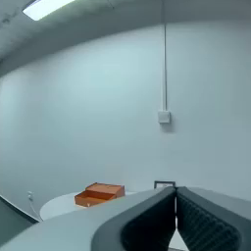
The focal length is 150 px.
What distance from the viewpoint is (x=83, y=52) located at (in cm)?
154.6

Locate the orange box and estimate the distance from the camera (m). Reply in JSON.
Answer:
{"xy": [98, 195], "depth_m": 1.028}

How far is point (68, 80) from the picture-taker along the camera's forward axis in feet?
5.263

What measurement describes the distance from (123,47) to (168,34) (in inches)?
17.50

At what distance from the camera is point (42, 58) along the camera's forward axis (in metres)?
1.930

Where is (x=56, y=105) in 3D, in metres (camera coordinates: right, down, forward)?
(-0.772, -0.212, 1.659)

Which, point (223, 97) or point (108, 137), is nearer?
point (223, 97)

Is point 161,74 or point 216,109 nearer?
point 216,109

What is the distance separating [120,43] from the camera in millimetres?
1333

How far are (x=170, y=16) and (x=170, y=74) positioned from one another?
61.4 centimetres

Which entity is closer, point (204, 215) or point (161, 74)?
point (204, 215)

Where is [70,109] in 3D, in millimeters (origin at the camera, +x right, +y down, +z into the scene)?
(-568, -159, 1545)

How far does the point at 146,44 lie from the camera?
1200 mm

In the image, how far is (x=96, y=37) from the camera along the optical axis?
1488 mm

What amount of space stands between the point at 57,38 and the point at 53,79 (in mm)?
616

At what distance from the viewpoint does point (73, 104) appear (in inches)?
60.28

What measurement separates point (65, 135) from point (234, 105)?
1564 millimetres

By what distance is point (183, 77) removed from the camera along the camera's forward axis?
102.8cm
